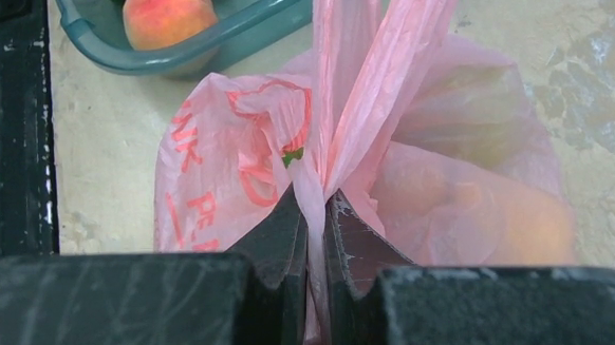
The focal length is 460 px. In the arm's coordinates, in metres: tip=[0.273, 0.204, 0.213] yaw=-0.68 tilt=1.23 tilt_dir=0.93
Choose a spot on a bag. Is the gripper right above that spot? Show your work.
Bag: pixel (397, 106)
Going straight down, the gripper lands at: (317, 192)
Gap right in the picture ≈ 0.025 m
Gap up in the picture ≈ 0.018 m
Picture right, in the arm's axes = (cos(yaw), sin(yaw)) = (cos(-0.68), sin(-0.68)) = (0.778, -0.629)
Picture up, in the arm's axes = (-sin(yaw), cos(yaw)) = (0.629, 0.778)
Move = gap right × picture right + gap up × picture up = 0.025 × (0.778, -0.629) + 0.018 × (0.629, 0.778) = (0.031, -0.002) m
New position = tip + move = (0.273, 0.204) + (0.031, -0.002) = (0.304, 0.202) m
Length of the move = √(0.031² + (-0.002)²) = 0.031 m
Lined up (within 0.02 m)? 0.031 ≥ 0.02, so no
